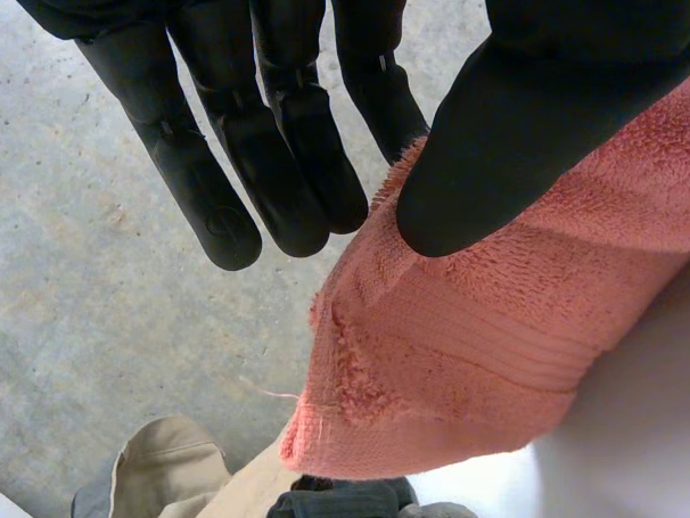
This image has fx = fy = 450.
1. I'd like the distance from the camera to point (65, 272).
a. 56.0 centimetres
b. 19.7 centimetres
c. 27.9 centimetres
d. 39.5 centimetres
a.
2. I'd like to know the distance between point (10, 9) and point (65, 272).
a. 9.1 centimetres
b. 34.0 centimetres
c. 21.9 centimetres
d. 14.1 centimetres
b.
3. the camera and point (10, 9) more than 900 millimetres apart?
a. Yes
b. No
b.
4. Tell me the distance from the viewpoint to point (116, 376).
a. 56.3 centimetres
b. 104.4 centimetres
a.
